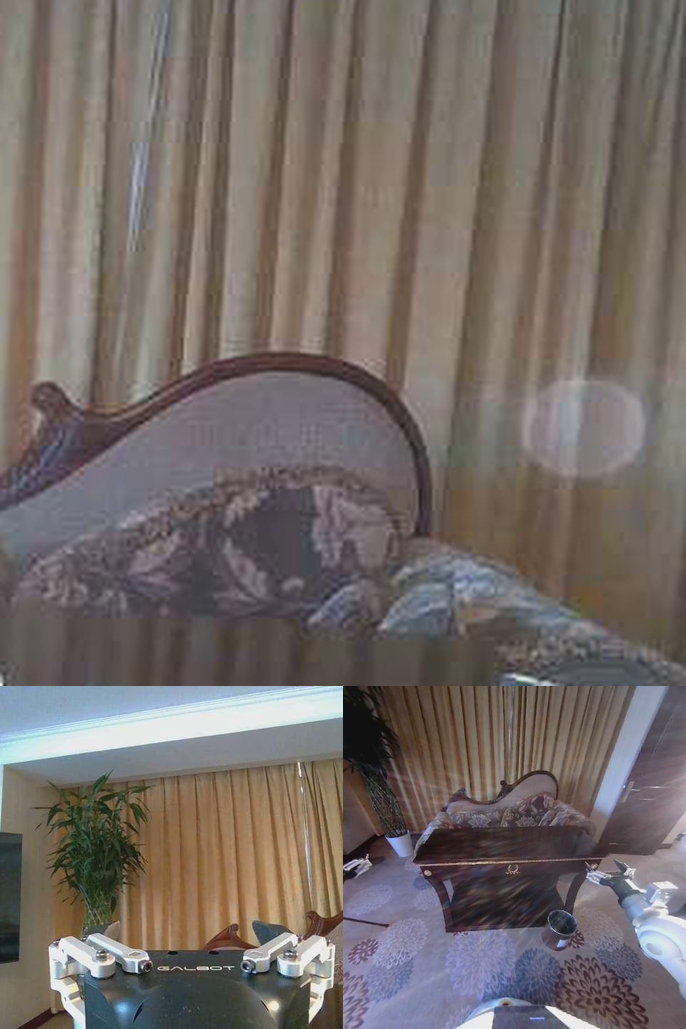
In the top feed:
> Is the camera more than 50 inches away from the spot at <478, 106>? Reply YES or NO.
YES
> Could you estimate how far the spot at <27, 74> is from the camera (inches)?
102.7 inches, roughly.
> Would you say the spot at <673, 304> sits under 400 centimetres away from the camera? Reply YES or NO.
YES
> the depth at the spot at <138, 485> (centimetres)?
It's roughly 206.1 centimetres from the lens.
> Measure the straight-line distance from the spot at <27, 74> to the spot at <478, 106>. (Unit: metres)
That's roughly 1.147 metres.
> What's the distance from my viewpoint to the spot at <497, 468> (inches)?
112.9 inches.
